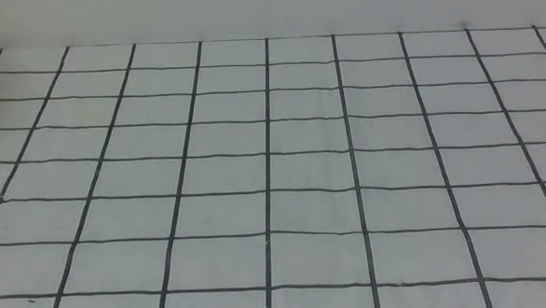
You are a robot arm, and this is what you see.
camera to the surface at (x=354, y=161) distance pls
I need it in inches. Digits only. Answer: 17.3
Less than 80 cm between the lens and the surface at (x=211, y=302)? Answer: Yes
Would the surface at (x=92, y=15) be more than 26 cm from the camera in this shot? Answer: Yes
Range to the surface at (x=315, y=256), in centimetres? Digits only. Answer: 37.3
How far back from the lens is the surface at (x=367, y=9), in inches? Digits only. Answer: 22.1
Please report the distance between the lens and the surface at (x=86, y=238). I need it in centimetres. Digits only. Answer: 38.4
